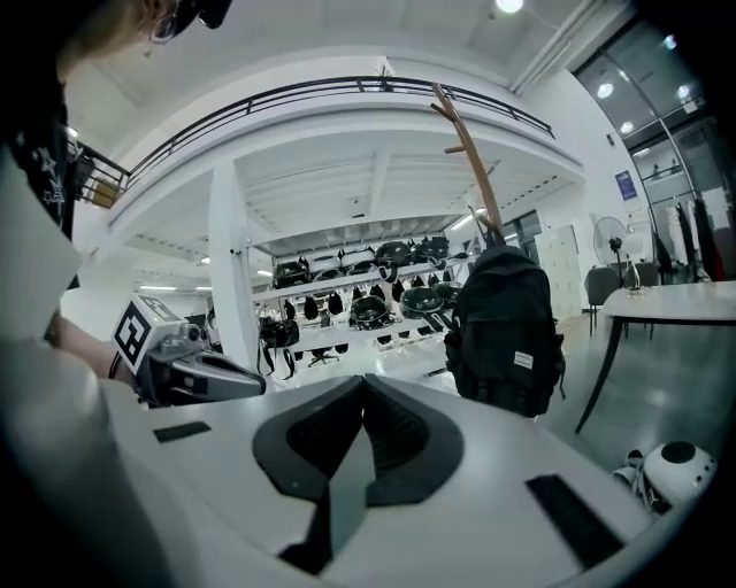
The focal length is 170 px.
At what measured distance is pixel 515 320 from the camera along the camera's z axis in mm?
330

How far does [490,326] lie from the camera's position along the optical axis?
1.269 feet

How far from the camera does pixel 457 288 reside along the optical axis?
1.507m

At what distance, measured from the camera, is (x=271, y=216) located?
2.780 metres

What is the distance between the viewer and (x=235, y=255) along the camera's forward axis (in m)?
1.149

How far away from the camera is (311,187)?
2.291 m

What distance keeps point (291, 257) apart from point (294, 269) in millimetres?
643

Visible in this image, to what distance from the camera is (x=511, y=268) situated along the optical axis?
0.333m

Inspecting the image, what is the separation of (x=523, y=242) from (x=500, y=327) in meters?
5.697

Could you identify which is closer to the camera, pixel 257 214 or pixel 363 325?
pixel 363 325

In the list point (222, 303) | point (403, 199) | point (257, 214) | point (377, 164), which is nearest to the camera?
point (222, 303)

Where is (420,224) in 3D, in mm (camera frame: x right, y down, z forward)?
(505, -653, 1605)

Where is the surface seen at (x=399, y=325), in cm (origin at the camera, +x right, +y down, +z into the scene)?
(23.8, 26.6, 131.3)

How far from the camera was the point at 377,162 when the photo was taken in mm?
1881

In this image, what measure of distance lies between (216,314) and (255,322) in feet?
1.035

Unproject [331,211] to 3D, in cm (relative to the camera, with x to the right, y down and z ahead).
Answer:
(-72.4, -156.1, 321.2)

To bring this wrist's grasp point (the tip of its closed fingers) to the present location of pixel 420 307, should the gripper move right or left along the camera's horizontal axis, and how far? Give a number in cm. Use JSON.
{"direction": "right", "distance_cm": 43.4}

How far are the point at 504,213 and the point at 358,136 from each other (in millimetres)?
4971

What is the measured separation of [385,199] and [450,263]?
2.407 meters

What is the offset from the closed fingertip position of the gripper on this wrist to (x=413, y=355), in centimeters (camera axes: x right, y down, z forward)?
(46.2, 60.3, 157.5)

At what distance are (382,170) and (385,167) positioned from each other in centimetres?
7.7

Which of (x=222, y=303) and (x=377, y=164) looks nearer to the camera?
(x=222, y=303)

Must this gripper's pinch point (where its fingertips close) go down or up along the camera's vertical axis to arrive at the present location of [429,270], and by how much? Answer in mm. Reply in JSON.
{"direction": "up", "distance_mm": 221}

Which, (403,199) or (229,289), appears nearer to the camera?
(229,289)

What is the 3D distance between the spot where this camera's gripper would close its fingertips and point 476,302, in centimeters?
42.6

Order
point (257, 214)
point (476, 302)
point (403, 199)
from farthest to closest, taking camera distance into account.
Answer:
1. point (403, 199)
2. point (257, 214)
3. point (476, 302)

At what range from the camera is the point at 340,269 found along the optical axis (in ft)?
4.676
